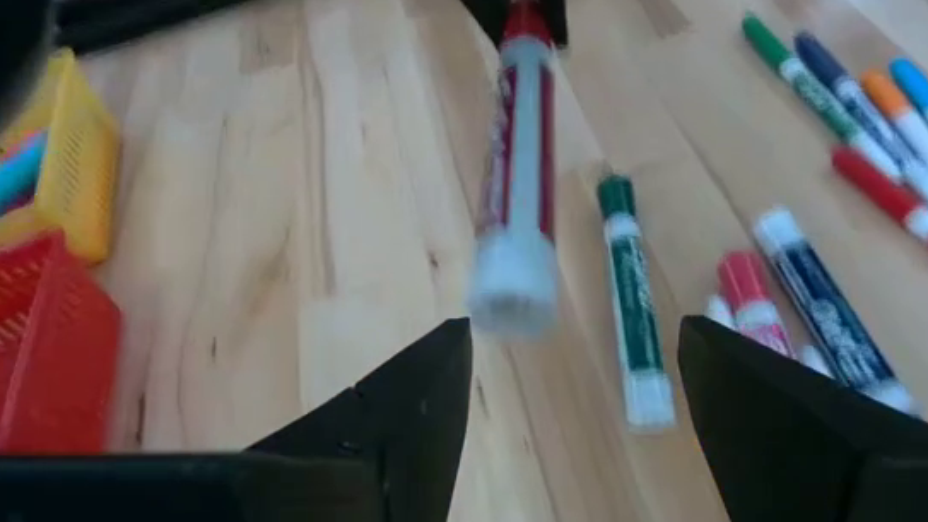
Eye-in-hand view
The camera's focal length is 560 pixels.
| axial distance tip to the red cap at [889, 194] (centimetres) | 14 |
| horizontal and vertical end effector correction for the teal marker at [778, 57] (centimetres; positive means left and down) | -13, -5 |
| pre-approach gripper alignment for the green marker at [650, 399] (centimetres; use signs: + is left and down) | -3, 7 |
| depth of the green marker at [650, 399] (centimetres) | 21 |
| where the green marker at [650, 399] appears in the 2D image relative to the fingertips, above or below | below |
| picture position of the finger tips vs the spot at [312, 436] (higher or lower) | higher |
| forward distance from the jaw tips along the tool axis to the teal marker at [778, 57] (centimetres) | 23 |
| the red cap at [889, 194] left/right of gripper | right |
